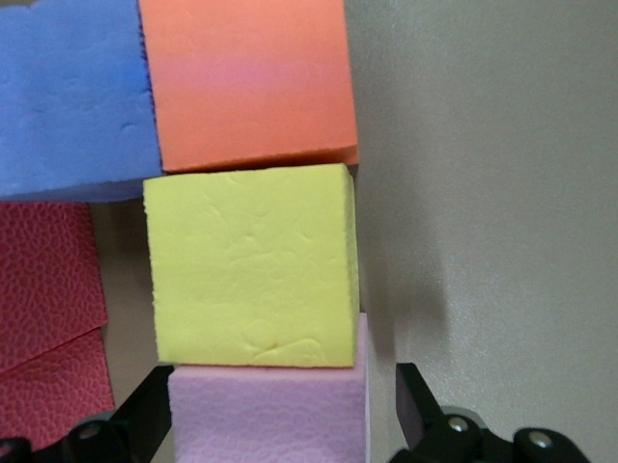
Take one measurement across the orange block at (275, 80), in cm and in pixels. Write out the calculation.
Physical size ≈ 5.8 cm
Edges: (152, 86), (350, 77)
Apparent size = √((350 − 152)² + (86 − 77)²) = 198 px
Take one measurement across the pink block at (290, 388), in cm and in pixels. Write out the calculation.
Physical size ≈ 5.9 cm
Edges: (169, 388), (365, 388)
Apparent size = 365 − 169 = 196 px
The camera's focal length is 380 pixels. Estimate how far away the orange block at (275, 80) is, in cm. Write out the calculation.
Depth = focal length × physical size ÷ apparent size = 380 × 5.8 ÷ 198 = 11.1 cm
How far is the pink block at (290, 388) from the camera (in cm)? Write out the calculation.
Depth = focal length × physical size ÷ apparent size = 380 × 5.9 ÷ 196 = 11.4 cm
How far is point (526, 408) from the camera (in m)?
0.159
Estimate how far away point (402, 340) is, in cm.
16.4
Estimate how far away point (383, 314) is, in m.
0.164
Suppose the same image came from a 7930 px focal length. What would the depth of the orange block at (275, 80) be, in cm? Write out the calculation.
Depth = focal length × physical size ÷ apparent size = 7930 × 5.8 ÷ 198 = 232.3 cm
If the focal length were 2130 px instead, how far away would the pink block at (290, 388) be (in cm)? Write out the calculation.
Depth = focal length × physical size ÷ apparent size = 2130 × 5.9 ÷ 196 = 64.1 cm
